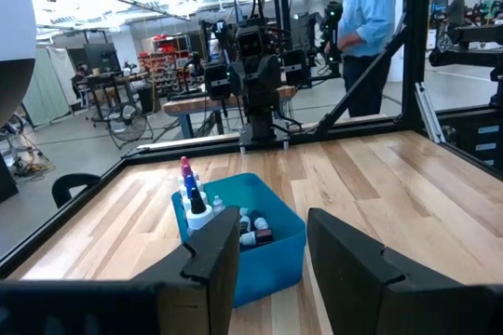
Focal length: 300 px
How far is the tray near (268, 256) from the tool's pointing line, up or down, in the wrist camera image? Measure in centimetres. Digits only. Count up as positive. -12.8
Measured only along the gripper's pointing direction, how far away from the fingertips is the tray near (268, 256)? Measure in centimetres. Digits only. 15.6
